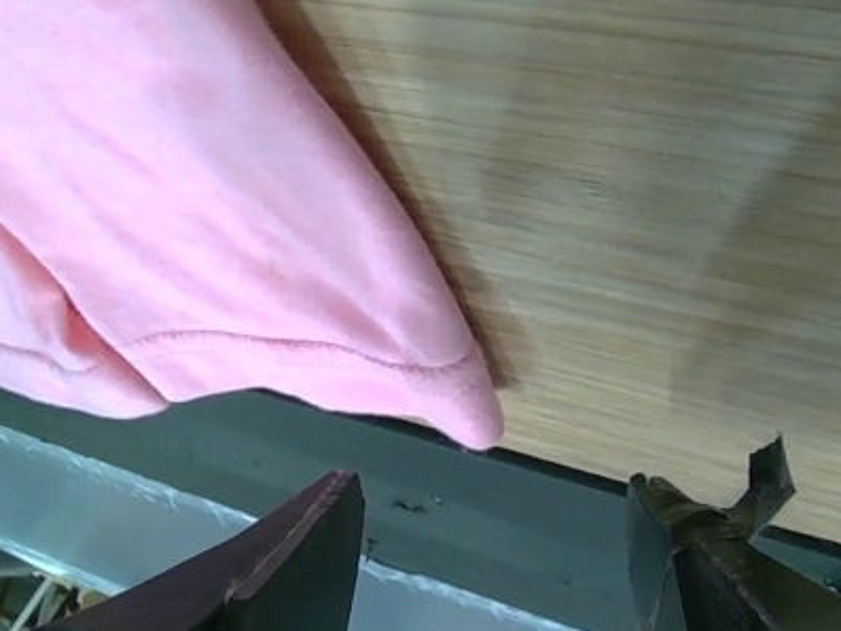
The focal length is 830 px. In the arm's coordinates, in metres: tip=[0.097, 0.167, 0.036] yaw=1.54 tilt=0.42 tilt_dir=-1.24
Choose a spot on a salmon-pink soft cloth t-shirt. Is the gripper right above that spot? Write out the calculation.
Salmon-pink soft cloth t-shirt: pixel (87, 172)
Going straight down, the gripper lands at: (553, 356)
Gap right in the image ~ -0.096 m
Gap up in the image ~ 0.019 m
Image right, in the arm's axes = (cos(yaw), sin(yaw)) = (cos(1.54), sin(1.54)) = (0.031, 1.000)
Image up, in the arm's axes = (-sin(yaw), cos(yaw)) = (-1.000, 0.031)
Move = gap right * image right + gap up * image up = -0.096 * (0.031, 1.000) + 0.019 * (-1.000, 0.031) = (-0.022, -0.095) m
New position = tip + move = (0.097, 0.167) + (-0.022, -0.095) = (0.075, 0.072) m
Length of the move = sqrt((-0.022)**2 + (-0.095)**2) = 0.098 m
Lined up (within 0.02 m)? 0.098 >= 0.02, so no
